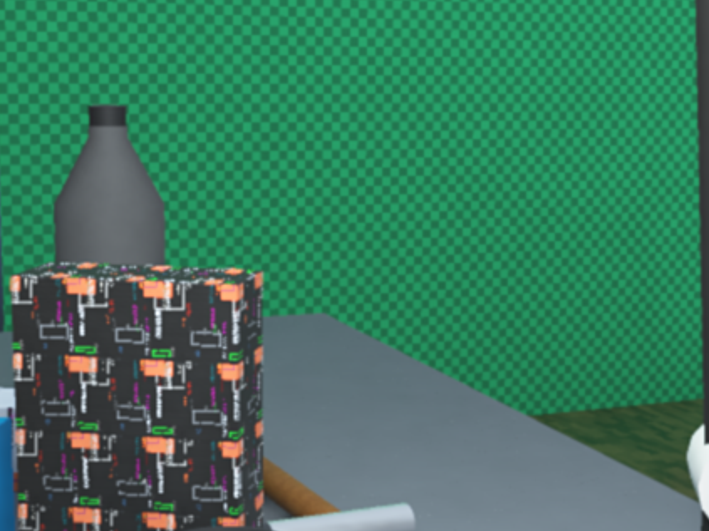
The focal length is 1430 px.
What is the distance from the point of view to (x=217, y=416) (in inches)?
35.43

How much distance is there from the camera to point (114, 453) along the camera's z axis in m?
0.92

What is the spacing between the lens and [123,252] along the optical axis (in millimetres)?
1125

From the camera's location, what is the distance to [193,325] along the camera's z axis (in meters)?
0.89

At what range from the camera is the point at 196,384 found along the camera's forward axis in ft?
2.95

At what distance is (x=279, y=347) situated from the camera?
174.1cm

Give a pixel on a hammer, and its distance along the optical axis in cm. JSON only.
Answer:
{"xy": [327, 521], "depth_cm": 102.1}
